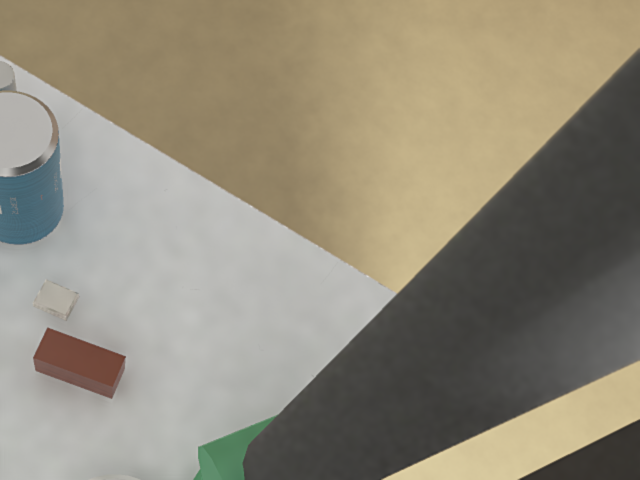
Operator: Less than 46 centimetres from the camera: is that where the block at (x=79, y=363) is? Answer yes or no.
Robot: No.
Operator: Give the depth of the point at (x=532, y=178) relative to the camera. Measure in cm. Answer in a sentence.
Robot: Its depth is about 20.6 centimetres.
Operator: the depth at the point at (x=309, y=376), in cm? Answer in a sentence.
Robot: The point at (x=309, y=376) sits about 76.8 centimetres away.
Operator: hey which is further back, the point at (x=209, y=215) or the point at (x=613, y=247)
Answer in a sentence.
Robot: The point at (x=209, y=215) is further away.
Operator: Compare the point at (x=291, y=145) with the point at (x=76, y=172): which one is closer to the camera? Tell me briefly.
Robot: The point at (x=76, y=172), by the look of it.
